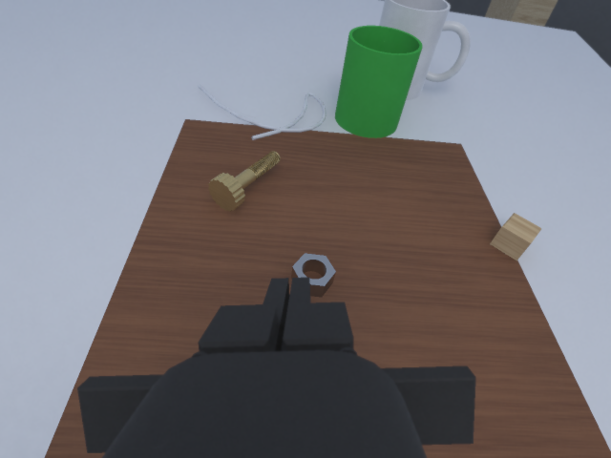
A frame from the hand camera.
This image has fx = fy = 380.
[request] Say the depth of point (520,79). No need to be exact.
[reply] 54 cm.
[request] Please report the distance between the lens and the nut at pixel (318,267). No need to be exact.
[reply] 27 cm.
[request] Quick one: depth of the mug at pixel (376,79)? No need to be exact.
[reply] 35 cm.
